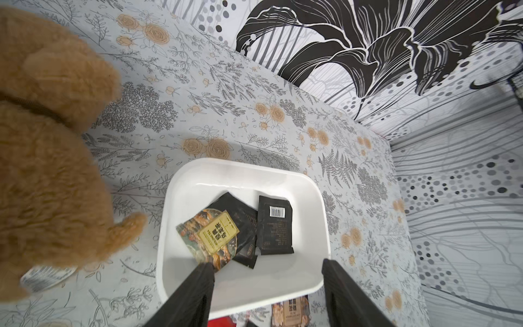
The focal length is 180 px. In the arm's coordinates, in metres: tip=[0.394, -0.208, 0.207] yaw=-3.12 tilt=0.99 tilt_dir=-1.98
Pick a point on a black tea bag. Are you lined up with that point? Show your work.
Black tea bag: pixel (274, 210)
Going straight down, the gripper lands at: (187, 256)
Error right in the picture ≈ 0.133 m
Error up in the picture ≈ 0.065 m
Picture right, in the arm's axes = (cos(yaw), sin(yaw)) = (cos(-3.12), sin(-3.12)) = (-1.000, -0.022)
Picture up, in the arm's axes = (-sin(yaw), cos(yaw)) = (0.022, -1.000)
Move = error right · picture right + error up · picture up = 0.133 · (-1.000, -0.022) + 0.065 · (0.022, -1.000) = (-0.132, -0.068) m
New position = tip + move = (0.394, -0.208) + (-0.132, -0.068) = (0.262, -0.276) m
Distance to move = √((-0.132)² + (-0.068)²) = 0.148 m
Lined up (within 0.02 m)? 0.148 ≥ 0.02, so no
